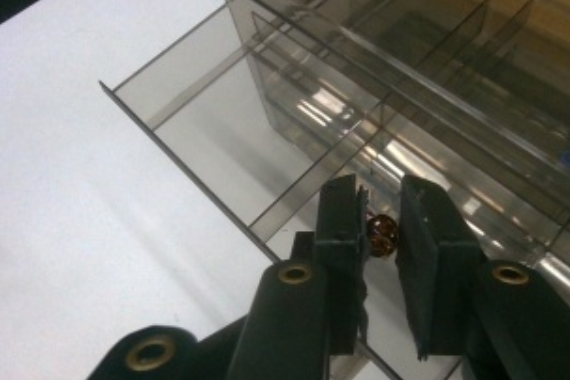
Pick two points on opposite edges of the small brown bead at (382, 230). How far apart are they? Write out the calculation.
Physical size ≈ 1.1 cm
Opposite edges: (382, 215), (382, 256)
Size in pixels = 256 - 215 = 41 px
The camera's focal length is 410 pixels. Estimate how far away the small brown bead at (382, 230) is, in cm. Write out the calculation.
Distance from the camera = focal length × physical size / size in pixels = 410 × 1.1 / 41 = 11.0 cm
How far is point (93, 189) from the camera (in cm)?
24.7
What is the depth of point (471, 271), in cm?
7.5
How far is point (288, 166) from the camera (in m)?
0.242
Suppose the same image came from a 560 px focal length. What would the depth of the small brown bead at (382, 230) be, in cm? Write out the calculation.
Distance from the camera = focal length × physical size / size in pixels = 560 × 1.1 / 41 = 15.0 cm
